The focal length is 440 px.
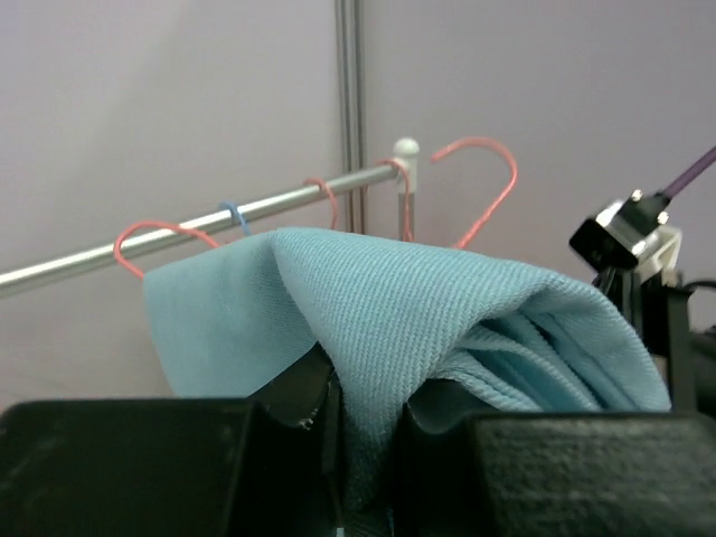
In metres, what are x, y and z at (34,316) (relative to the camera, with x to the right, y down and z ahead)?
(-0.388, 0.055, 0.509)

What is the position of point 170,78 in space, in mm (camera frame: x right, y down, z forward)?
(-236, -233, 530)

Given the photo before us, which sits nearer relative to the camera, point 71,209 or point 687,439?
point 687,439

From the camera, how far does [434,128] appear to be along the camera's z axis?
26.16 inches

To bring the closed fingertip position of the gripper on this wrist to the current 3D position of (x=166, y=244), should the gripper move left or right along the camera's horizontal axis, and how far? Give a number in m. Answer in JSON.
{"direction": "left", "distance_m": 0.175}

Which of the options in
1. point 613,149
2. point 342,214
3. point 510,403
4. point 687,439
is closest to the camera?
point 687,439

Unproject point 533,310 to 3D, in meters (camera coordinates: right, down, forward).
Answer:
(0.040, 0.010, 0.102)

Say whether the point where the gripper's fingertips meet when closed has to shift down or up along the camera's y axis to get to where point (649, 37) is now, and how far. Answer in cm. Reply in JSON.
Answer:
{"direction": "up", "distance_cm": 25.2}

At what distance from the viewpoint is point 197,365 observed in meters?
0.185

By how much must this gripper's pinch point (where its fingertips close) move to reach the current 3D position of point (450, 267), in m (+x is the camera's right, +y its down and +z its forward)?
(0.018, -0.019, -0.052)

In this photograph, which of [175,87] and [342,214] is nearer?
[175,87]

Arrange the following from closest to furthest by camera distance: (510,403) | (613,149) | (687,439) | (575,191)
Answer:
(687,439), (510,403), (613,149), (575,191)

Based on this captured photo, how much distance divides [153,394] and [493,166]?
610 millimetres

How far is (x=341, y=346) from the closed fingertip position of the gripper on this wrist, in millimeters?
59

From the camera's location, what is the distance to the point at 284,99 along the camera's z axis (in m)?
0.648

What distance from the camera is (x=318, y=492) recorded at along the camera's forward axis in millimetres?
64

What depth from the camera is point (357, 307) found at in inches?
3.69

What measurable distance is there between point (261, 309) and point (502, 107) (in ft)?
1.754

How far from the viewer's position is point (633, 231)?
0.256 meters

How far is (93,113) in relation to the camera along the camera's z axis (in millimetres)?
488

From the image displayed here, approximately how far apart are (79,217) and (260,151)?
0.255m

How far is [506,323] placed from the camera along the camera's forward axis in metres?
0.102

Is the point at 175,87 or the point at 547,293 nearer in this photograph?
the point at 547,293

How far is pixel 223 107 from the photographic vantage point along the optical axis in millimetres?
588

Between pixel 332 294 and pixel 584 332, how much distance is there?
0.204 ft

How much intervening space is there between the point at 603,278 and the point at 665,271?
2.9 cm

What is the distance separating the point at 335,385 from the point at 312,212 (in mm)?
692
